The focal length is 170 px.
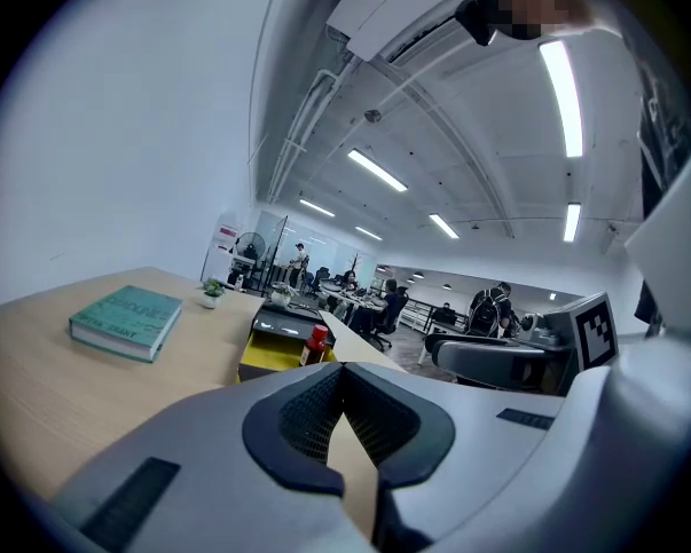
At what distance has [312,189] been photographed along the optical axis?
5424 millimetres

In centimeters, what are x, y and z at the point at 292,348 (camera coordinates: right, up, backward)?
(-13.8, -19.0, -42.4)

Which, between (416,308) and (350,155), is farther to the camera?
(416,308)

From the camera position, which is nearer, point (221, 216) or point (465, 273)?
point (221, 216)

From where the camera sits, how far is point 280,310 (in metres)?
0.507

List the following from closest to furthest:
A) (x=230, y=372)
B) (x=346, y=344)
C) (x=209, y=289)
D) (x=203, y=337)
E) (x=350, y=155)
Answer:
1. (x=230, y=372)
2. (x=203, y=337)
3. (x=209, y=289)
4. (x=346, y=344)
5. (x=350, y=155)

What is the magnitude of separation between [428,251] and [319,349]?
5818 millimetres

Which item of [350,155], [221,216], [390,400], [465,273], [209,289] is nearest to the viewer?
[390,400]

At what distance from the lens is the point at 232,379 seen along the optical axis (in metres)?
0.248

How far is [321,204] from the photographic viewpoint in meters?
5.523

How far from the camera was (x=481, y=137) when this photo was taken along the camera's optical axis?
171.6cm

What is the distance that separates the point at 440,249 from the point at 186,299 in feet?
19.822

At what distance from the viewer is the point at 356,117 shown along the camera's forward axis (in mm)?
2413

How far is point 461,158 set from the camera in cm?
228.9

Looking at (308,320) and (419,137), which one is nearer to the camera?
(308,320)

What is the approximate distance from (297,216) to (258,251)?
66.29 inches

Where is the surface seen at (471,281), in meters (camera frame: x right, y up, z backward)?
(3.852, -0.150, -4.632)

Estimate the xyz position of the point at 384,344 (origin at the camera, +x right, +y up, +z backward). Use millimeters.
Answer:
(783, -1361, -3309)

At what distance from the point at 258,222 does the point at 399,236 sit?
479.5 centimetres

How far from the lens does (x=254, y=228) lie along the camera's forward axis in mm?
5089

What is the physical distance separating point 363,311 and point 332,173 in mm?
3939

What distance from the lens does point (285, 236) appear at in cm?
534.0

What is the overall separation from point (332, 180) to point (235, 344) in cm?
543.7
